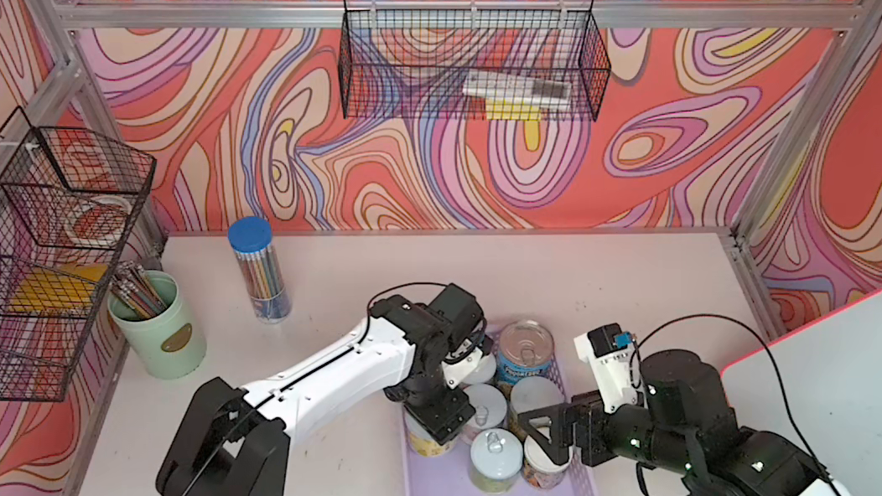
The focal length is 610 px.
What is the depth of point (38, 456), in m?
0.902
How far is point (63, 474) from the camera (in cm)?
95.7
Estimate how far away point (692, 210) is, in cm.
124.5
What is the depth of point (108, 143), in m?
0.841
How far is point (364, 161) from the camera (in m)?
1.136
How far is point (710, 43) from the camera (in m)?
0.971
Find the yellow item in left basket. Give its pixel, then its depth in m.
(60, 287), 0.723 m
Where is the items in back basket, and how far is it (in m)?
(508, 96), 0.922 m
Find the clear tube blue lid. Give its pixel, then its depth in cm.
(251, 240), 94.4 cm
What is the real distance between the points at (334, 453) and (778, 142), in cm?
94.5
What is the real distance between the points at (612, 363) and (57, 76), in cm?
89.8
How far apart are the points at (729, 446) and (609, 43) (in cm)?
66.8
